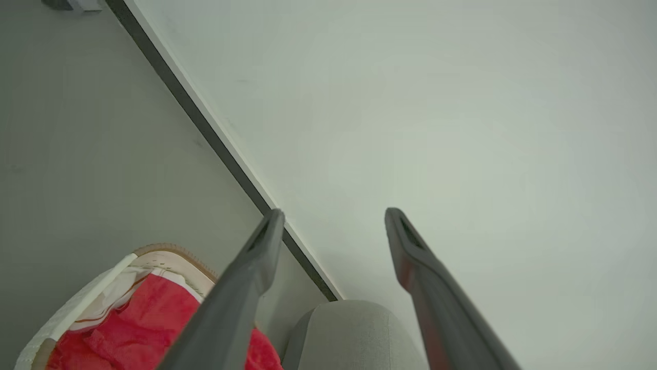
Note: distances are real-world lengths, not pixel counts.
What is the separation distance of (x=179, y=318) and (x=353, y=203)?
1.686ft

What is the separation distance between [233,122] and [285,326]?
24.48 inches

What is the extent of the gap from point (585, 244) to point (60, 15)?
1413 millimetres

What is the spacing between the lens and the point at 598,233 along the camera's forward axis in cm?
68.9

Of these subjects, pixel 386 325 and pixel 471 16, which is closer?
pixel 471 16

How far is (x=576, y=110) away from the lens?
53.5cm

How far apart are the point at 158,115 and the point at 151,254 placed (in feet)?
1.31

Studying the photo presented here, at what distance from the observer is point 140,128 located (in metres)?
0.55

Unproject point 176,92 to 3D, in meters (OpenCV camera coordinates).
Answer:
(-0.399, -0.269, 0.643)

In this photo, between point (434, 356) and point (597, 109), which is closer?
point (434, 356)

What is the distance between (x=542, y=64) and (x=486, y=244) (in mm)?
507

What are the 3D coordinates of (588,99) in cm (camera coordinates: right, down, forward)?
(56.8, -20.9, 51.9)

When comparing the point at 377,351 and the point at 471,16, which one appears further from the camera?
the point at 377,351

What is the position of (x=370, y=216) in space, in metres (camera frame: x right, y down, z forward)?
(0.129, 0.063, 0.779)

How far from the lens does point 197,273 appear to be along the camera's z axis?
0.42 metres

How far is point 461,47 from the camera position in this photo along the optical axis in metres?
0.51

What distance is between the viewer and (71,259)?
375 millimetres

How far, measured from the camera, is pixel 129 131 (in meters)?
0.52

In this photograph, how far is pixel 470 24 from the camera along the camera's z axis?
48.4 centimetres

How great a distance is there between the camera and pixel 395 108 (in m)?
0.59

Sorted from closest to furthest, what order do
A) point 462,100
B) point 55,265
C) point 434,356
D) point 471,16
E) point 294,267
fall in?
point 434,356 < point 55,265 < point 471,16 < point 462,100 < point 294,267

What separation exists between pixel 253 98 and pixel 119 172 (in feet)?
1.10

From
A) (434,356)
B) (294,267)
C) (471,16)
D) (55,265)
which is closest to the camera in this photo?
(434,356)
